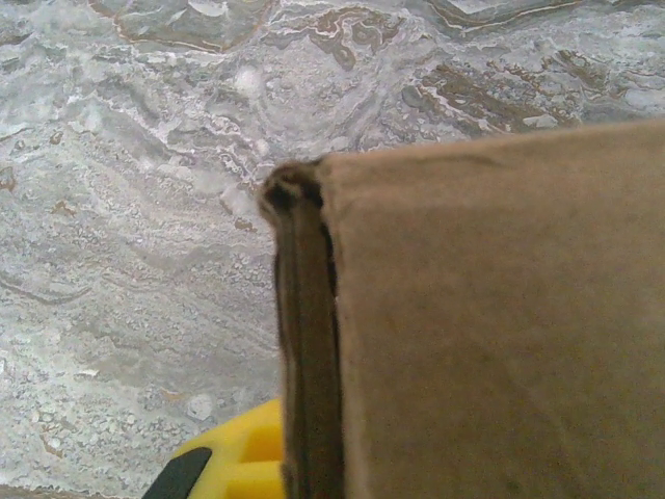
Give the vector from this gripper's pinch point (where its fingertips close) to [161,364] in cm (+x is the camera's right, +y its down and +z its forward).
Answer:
(-7.7, 1.4, 8.1)

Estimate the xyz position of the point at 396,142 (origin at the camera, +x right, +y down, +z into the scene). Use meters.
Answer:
(0.030, -0.054, 0.206)

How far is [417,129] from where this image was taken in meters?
0.209

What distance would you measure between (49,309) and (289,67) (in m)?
0.175

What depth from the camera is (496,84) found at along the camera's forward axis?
21.5 centimetres

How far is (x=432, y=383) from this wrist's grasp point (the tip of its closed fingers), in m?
0.049

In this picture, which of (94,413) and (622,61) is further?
(622,61)

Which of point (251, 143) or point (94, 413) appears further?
point (251, 143)

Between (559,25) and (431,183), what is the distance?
9.29 inches

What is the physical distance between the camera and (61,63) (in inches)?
9.71

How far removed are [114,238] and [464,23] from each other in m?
0.224

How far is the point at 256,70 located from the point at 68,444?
205 millimetres

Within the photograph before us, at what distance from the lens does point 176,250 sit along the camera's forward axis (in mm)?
194

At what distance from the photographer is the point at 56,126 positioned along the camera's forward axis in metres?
0.229

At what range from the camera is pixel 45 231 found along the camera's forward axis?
20.3cm

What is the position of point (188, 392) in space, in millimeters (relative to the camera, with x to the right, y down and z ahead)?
(-62, 59, 169)

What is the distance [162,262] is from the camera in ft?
0.630

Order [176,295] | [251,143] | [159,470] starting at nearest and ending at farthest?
[159,470] < [176,295] < [251,143]

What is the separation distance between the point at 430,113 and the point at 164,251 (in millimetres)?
150

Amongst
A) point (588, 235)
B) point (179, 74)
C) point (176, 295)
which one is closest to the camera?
point (588, 235)

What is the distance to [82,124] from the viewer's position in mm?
228

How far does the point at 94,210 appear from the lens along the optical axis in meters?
0.206

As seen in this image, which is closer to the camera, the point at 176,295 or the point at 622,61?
the point at 176,295

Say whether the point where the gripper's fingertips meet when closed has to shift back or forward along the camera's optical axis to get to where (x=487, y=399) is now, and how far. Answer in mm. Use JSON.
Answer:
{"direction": "back", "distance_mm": 45}

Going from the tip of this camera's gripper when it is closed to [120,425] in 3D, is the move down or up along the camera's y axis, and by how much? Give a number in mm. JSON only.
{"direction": "down", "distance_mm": 37}

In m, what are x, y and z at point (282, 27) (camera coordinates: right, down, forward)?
(-0.033, -0.134, 0.243)

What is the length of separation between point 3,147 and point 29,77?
51 mm
